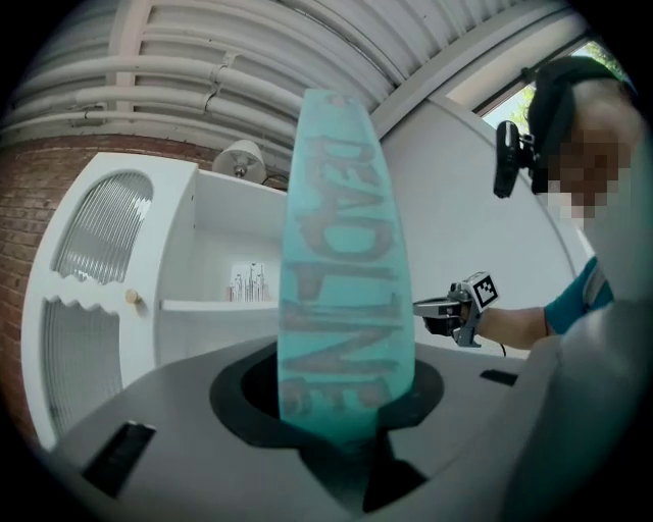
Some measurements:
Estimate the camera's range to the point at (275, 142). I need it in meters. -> Around 0.781 m.
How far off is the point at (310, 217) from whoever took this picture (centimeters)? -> The camera is 7.7 cm from the point at (310, 217).
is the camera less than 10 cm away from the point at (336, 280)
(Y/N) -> Y
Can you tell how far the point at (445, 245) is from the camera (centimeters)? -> 70.8 cm or so.
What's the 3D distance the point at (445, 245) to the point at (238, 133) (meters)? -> Best guess: 1.313 m.
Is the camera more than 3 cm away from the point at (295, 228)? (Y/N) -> Y
